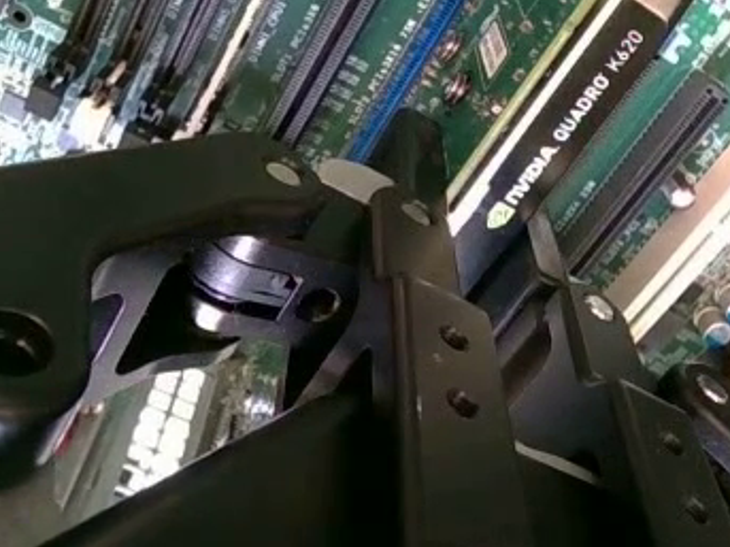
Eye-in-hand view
Q: What's the distance from my viewpoint to the gpu at (x=582, y=79)? Answer in mm. Just the number.
A: 116
Q: Which one is deeper in the image, pixel (x=699, y=309) or pixel (x=390, y=448)?
A: pixel (x=699, y=309)
Q: Is pixel (x=243, y=473) nearer the camera than pixel (x=616, y=179) is?
A: yes
Q: The gpu at (x=582, y=79) and pixel (x=699, y=309): distance? Answer in mm. Just the number.
A: 131
Q: Quick one: depth of pixel (x=192, y=5)? Answer in mm. Just the number.
A: 183
Q: Work out how far pixel (x=390, y=448) is from pixel (x=213, y=169). Answer in mm. Just the number.
A: 45
Q: Find the distance between pixel (x=213, y=169) and the camera. Answer in mm. Just the number.
A: 104
Q: Camera distance of pixel (x=422, y=526)? Answer in mm. Just the number.
A: 67
